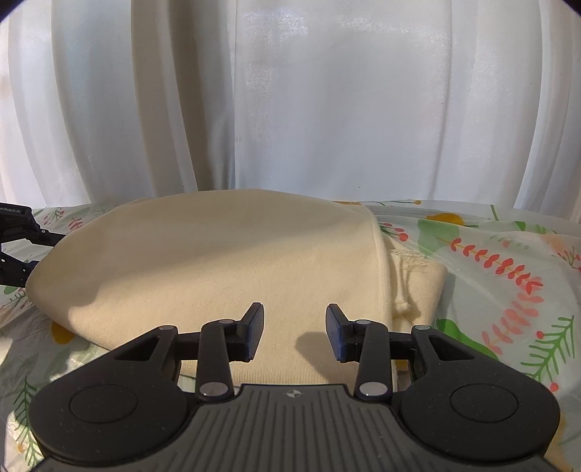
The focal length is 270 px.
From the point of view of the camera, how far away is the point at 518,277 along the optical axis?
22.7cm

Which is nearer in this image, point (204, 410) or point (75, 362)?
point (204, 410)

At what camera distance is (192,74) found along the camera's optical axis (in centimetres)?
33.1

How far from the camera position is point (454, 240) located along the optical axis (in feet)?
0.970

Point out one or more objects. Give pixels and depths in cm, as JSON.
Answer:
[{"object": "white curtain", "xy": [327, 109], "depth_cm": 35.8}, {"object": "pale cloth", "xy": [242, 266], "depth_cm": 25.5}]

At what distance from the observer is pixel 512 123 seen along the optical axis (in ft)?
0.961

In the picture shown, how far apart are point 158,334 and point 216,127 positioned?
14.95 inches

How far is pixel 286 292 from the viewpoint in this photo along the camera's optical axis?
22.9 cm

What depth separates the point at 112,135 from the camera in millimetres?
371

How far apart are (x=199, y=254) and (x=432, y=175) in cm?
37.2

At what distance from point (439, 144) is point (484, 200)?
13.5 cm

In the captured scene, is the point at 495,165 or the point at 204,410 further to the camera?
the point at 495,165

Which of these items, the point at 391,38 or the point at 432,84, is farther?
the point at 432,84

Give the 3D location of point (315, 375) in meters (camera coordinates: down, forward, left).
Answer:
(0.088, 0.169, -0.014)

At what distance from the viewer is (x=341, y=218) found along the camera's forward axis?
0.330 metres

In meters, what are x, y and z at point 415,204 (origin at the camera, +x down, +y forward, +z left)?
(-0.068, 0.414, -0.201)

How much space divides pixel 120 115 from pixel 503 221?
65.2 cm

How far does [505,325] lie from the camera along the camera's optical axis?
191mm
